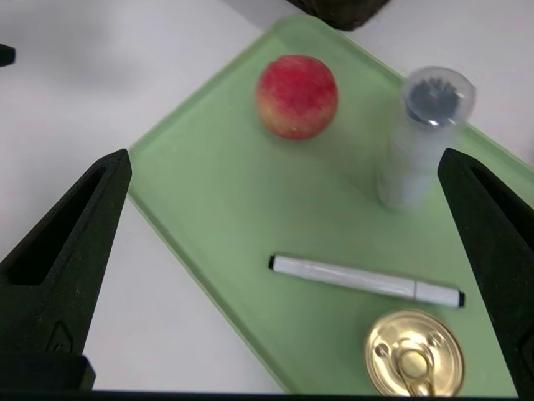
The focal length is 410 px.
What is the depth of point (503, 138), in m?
0.356
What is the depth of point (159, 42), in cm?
47.2
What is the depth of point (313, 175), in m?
0.375
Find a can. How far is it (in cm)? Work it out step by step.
Location: (412, 349)
Endpoints: (364, 353), (462, 353)
Span in pixels = 462 - 364 = 98 px
Physical span ≈ 6.5 cm
Depth = focal length · physical span / span in pixels = 410 · 6.5 / 98 = 27.2 cm
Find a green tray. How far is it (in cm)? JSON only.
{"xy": [243, 194], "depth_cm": 38.1}
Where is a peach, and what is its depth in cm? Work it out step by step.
Location: (296, 87)
Endpoints: (296, 55), (296, 139)
Span in pixels = 139 - 55 = 84 px
Physical span ≈ 7.2 cm
Depth = focal length · physical span / span in pixels = 410 · 7.2 / 84 = 35.1 cm
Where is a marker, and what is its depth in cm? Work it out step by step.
Location: (354, 278)
Endpoints: (269, 262), (463, 299)
Span in pixels = √((463 - 269)² + (299 - 262)²) = 197 px
Physical span ≈ 15.1 cm
Depth = focal length · physical span / span in pixels = 410 · 15.1 / 197 = 31.4 cm
